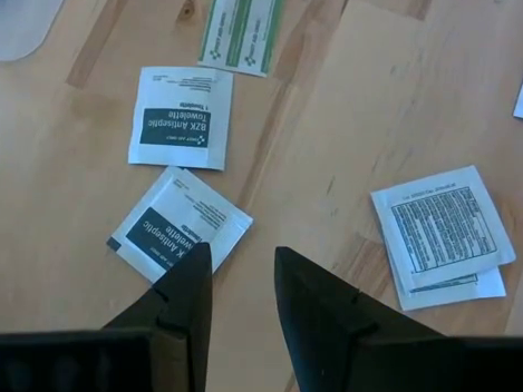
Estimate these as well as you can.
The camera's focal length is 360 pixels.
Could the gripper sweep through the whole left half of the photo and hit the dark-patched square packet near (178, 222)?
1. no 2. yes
2. yes
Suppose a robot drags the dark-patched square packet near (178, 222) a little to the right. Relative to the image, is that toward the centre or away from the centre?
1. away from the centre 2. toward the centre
2. toward the centre
